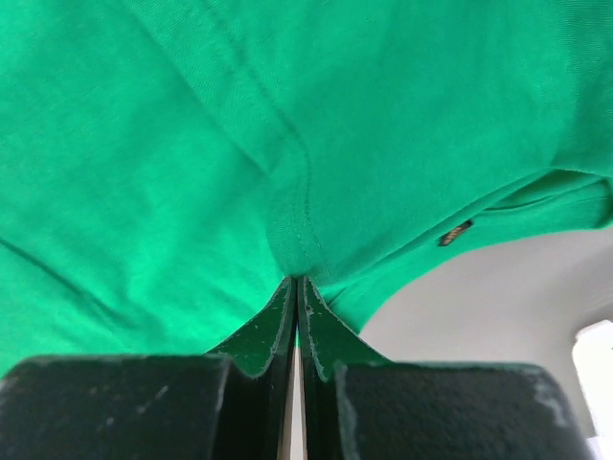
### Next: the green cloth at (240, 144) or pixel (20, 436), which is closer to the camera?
pixel (20, 436)

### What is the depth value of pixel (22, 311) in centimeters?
19.6 centimeters

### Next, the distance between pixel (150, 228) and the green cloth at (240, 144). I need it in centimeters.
6.0 centimeters

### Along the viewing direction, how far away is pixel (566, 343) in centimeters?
24.1 centimeters

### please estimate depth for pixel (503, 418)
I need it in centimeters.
3.0 centimeters

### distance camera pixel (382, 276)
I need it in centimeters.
19.5 centimeters

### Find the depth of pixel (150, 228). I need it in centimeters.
17.2 centimeters

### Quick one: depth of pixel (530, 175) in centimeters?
16.1 centimeters

